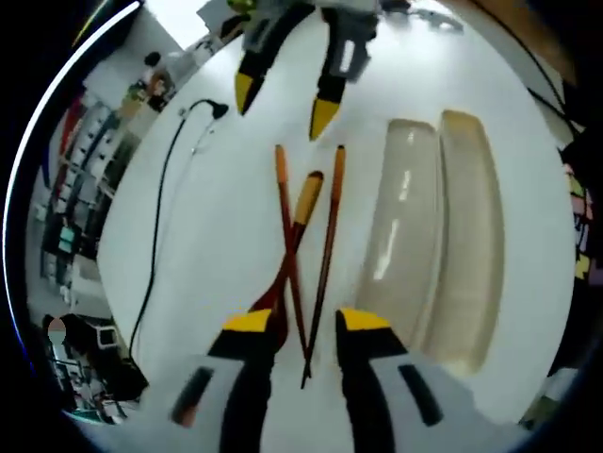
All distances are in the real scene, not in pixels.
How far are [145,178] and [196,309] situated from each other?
393 mm

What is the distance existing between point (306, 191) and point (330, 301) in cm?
9.9

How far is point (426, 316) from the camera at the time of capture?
118 millimetres

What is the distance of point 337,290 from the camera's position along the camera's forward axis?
0.149 m

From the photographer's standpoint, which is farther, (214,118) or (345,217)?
(214,118)

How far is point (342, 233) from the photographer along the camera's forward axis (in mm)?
163

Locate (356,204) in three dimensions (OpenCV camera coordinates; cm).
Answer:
(4.3, -1.7, 16.7)

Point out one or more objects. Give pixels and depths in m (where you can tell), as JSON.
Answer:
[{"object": "chopsticks", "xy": [325, 255], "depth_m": 0.160}, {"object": "spoon", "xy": [305, 193], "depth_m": 0.179}, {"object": "case", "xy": [400, 226], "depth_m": 0.148}, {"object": "cable", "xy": [158, 217]}]

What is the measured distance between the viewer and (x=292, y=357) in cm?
14.1

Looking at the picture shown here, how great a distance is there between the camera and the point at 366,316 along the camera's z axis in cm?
9.3

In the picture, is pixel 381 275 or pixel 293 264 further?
pixel 293 264

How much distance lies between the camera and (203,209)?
0.232m

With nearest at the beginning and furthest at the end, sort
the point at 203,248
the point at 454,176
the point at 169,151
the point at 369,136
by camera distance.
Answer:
the point at 454,176
the point at 369,136
the point at 203,248
the point at 169,151

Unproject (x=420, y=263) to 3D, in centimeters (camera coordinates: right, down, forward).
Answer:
(8.8, 3.1, 13.3)

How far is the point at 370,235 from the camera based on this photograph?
0.154 metres

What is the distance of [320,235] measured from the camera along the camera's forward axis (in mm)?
169

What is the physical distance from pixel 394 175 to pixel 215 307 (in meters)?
0.222

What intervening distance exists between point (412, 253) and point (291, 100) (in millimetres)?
254
